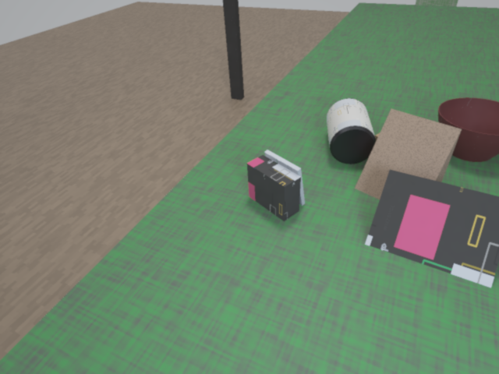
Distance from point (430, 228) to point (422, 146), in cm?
12
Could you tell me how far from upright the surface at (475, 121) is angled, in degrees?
25
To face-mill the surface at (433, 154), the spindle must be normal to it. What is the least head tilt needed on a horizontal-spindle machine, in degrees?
35
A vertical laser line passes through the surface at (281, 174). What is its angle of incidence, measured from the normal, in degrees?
0
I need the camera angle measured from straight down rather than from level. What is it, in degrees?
51
